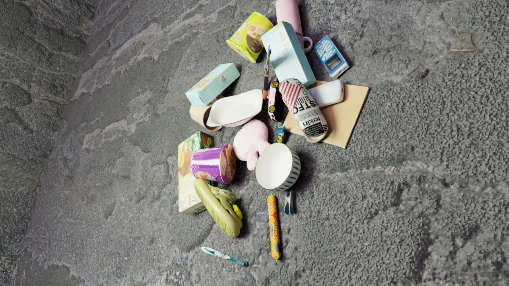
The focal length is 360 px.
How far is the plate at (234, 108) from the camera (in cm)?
104.9
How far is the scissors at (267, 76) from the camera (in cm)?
94.7
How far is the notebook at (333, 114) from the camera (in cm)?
88.3
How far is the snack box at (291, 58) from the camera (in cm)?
93.1
